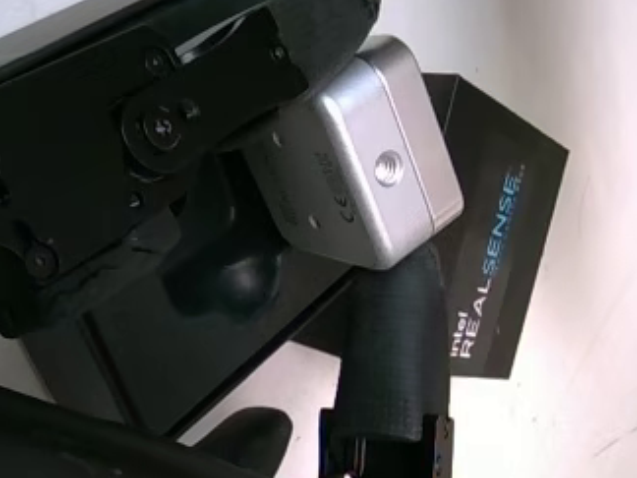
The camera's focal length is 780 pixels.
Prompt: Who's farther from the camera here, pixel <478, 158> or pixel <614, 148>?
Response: Pixel <614, 148>.

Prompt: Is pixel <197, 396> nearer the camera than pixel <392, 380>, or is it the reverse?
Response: Pixel <392, 380>.

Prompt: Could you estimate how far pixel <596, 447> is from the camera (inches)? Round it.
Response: Roughly 21 inches.

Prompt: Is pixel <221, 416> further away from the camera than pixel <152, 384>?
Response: Yes.

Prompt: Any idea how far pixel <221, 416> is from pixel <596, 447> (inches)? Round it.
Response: Roughly 15 inches.

